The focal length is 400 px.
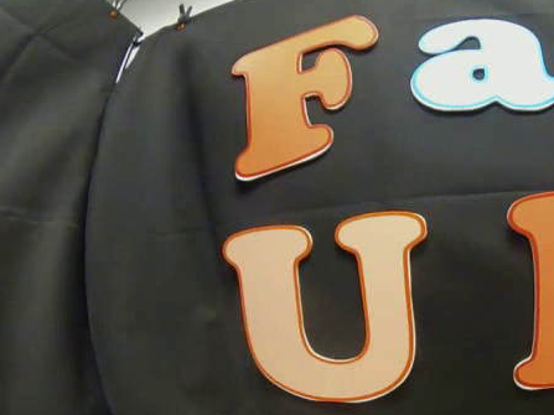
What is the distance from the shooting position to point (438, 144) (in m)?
0.53

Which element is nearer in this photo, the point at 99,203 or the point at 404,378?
the point at 404,378

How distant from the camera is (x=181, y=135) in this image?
2.477ft

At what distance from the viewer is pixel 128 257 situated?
26.46 inches

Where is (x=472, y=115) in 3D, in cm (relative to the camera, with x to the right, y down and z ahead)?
(27.0, -16.7, 52.5)

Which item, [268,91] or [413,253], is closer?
[413,253]

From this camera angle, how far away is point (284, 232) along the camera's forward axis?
60.0 centimetres

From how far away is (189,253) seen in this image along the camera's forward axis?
67.6cm

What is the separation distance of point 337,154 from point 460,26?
346 mm

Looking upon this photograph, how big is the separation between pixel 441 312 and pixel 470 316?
0.125 ft

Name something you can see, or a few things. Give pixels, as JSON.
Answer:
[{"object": "black cloth wall", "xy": [13, 279]}]

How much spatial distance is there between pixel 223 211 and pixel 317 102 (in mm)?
254

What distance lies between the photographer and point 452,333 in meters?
0.44

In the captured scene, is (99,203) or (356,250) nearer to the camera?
(356,250)

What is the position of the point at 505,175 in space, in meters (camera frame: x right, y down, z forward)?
(0.301, -0.063, 0.476)

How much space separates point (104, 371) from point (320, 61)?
0.70 m

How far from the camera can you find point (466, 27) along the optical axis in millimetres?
586

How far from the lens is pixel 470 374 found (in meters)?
0.42
